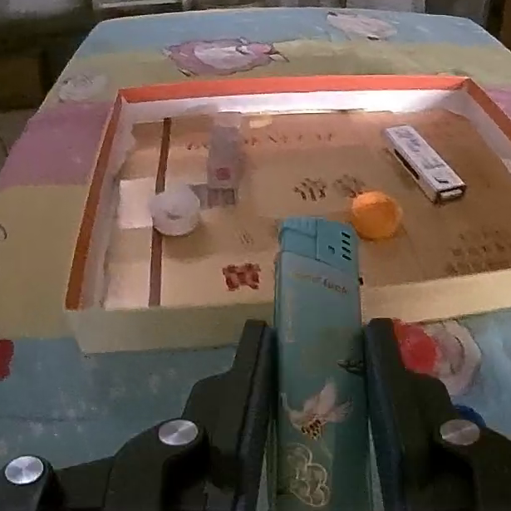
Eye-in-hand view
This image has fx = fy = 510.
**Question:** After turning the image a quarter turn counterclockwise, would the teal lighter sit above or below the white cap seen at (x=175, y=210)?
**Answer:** Above.

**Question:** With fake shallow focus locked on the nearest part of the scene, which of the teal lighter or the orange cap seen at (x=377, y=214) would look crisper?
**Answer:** The teal lighter.

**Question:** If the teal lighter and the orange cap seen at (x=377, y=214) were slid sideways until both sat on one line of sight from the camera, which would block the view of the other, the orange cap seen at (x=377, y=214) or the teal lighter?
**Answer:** The teal lighter.

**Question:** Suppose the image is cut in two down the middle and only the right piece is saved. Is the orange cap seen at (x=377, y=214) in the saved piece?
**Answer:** Yes.

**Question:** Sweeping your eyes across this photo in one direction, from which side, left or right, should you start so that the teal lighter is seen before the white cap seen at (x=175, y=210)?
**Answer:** Right.

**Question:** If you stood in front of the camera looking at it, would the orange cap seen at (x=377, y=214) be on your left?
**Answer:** Yes.

